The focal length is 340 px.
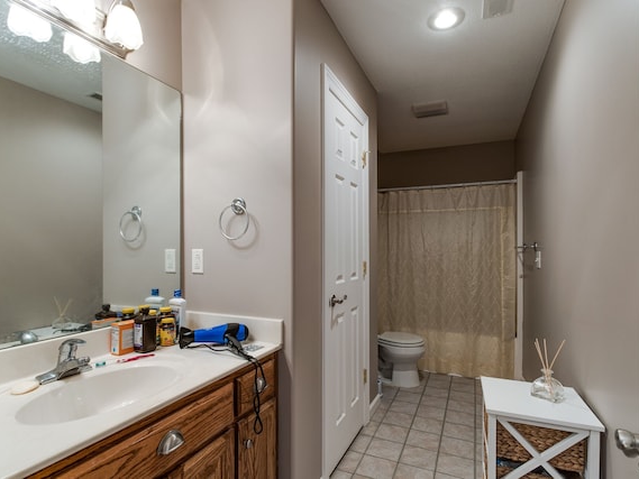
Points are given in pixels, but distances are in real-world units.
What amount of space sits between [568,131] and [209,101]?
168 centimetres

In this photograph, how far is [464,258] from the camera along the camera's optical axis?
341 cm

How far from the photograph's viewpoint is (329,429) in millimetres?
1791

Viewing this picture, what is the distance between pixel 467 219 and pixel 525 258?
0.63m

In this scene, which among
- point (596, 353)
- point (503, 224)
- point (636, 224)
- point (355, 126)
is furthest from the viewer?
point (503, 224)

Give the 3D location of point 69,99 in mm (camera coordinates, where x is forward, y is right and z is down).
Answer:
(1287, -933, -523)

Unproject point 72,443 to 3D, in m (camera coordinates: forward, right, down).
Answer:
(0.71, -0.51, 0.42)

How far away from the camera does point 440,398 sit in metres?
2.83

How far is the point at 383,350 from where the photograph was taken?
10.2 ft

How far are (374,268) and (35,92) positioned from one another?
2.14 metres

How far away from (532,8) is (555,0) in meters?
0.09

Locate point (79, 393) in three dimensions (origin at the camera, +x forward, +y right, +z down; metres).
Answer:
(1.06, -0.74, 0.47)

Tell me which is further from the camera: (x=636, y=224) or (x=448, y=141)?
(x=448, y=141)

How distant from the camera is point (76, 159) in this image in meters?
1.31

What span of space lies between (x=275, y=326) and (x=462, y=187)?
2702 mm

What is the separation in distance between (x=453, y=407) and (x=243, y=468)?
6.61 ft

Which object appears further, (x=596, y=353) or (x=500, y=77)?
(x=500, y=77)

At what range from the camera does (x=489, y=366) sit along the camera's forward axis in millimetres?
3301

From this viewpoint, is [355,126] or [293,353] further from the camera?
[355,126]

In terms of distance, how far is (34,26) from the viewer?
1168 millimetres

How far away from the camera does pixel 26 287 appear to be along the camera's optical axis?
116 cm

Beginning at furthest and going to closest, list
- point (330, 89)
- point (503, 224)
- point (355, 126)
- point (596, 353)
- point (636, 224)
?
point (503, 224), point (355, 126), point (330, 89), point (596, 353), point (636, 224)

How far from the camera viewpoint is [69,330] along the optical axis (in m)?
1.25
